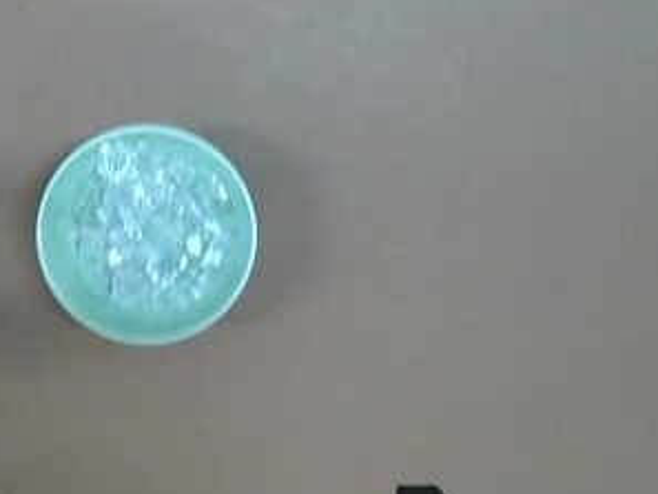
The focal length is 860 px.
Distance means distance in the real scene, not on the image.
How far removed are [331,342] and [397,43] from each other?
20.6 cm

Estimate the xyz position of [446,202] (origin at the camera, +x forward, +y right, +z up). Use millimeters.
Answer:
(594, 77, 31)

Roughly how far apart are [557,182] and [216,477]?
1.014 ft

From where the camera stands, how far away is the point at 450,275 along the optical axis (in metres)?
0.60

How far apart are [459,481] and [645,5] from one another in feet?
1.14

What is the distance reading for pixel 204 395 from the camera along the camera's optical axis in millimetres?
594

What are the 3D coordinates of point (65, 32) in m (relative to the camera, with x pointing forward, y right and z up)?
(0.533, -0.171, 0.140)

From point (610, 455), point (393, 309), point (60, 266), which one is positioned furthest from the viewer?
point (610, 455)

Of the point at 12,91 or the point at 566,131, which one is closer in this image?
the point at 12,91

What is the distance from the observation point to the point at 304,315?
1.949 ft

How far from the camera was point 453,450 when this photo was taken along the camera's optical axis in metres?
0.63

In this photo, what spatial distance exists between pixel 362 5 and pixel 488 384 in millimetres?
274

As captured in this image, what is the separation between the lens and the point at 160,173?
1.755 feet

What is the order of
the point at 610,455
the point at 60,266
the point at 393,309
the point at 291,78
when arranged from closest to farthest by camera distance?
the point at 60,266 < the point at 291,78 < the point at 393,309 < the point at 610,455

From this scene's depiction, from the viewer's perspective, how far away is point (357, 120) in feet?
1.88

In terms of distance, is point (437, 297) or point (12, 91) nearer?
point (12, 91)

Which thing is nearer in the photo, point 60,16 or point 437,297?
point 60,16

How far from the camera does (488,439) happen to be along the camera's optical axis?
631 millimetres

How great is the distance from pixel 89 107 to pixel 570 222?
33.3cm

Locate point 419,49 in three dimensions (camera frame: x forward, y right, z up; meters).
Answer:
(0.571, 0.058, 0.130)

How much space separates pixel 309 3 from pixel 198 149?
12.4cm

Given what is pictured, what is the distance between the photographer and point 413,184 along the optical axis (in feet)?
1.93

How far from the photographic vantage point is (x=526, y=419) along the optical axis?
63.3 centimetres
